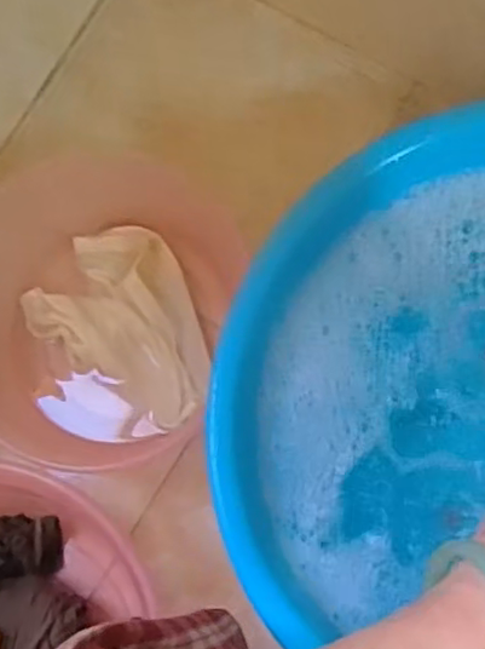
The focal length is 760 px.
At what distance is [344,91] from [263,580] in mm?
522

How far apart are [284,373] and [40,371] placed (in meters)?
0.30

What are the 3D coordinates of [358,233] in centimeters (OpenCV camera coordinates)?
(9.7, -7.1, 64.2)

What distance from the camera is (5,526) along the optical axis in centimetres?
71.1

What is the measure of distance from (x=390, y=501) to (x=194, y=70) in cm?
49.3

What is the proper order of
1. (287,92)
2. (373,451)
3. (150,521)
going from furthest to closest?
(287,92)
(150,521)
(373,451)

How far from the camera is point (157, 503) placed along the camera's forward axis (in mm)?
734

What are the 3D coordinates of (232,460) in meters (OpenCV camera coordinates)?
(-0.007, 0.106, 0.575)

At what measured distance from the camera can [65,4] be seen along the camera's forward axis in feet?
2.80

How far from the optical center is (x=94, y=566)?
72.8 cm

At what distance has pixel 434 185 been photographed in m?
0.64

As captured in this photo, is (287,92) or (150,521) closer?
(150,521)

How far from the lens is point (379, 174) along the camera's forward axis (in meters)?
0.65

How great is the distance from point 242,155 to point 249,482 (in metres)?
0.39

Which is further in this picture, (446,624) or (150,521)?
(150,521)

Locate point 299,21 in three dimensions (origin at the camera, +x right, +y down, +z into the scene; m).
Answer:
(0.061, -0.303, 0.839)

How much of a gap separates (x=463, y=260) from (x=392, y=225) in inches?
2.57

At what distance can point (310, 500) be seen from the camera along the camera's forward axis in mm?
591

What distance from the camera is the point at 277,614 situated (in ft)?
1.75

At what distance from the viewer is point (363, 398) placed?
612mm

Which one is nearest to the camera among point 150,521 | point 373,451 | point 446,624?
point 446,624

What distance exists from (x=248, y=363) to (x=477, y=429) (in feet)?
0.62

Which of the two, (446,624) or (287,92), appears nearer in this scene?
(446,624)
